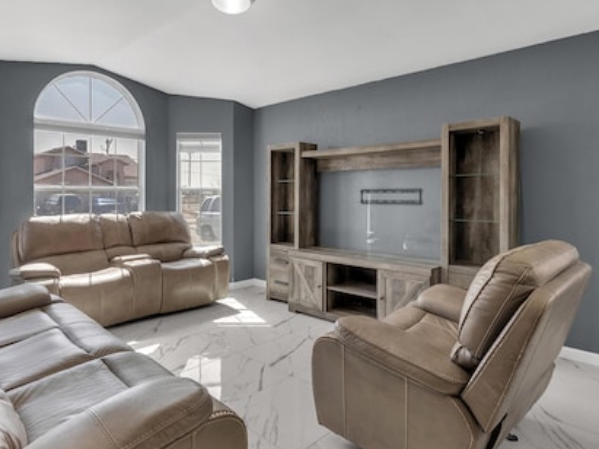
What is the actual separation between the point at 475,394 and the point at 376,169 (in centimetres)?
295

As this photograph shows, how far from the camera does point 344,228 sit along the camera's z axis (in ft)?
15.3

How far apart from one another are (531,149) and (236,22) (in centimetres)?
260

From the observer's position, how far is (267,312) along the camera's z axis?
442 centimetres

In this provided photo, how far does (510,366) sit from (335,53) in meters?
2.98

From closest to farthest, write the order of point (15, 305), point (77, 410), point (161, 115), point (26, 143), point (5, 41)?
point (77, 410) < point (15, 305) < point (5, 41) < point (26, 143) < point (161, 115)

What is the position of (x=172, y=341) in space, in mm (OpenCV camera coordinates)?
(-1068, 974, 3553)

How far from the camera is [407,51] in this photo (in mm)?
3482

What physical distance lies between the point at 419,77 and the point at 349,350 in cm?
299

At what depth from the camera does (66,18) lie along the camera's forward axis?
3.19 meters

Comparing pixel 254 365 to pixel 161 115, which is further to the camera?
pixel 161 115

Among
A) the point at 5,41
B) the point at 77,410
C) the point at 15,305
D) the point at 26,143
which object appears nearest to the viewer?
the point at 77,410

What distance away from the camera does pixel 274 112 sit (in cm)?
530

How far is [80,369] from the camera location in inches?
73.5

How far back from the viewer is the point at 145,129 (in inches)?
204

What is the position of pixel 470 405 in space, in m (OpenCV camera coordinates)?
(0.66, 0.70, 1.64)

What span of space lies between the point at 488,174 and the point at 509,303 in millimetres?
2195

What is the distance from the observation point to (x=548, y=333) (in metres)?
1.66

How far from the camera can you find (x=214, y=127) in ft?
17.5

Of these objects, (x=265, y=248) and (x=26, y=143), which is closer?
(x=26, y=143)

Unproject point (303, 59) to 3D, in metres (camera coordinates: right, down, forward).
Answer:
(0.04, -1.59, 3.80)

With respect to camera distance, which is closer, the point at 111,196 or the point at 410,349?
the point at 410,349

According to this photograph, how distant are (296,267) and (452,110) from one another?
2.23m
